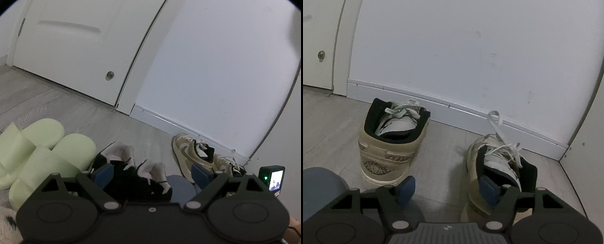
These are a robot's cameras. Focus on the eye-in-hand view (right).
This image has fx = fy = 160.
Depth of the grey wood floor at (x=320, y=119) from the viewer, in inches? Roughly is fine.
12 in.

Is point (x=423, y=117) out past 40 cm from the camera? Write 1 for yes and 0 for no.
0

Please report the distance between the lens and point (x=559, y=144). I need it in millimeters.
435 mm.

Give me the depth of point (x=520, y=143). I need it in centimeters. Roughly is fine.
45 cm.

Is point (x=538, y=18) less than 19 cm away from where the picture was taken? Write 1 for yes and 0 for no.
0

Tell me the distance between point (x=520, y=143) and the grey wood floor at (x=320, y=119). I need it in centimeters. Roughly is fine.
58 cm.

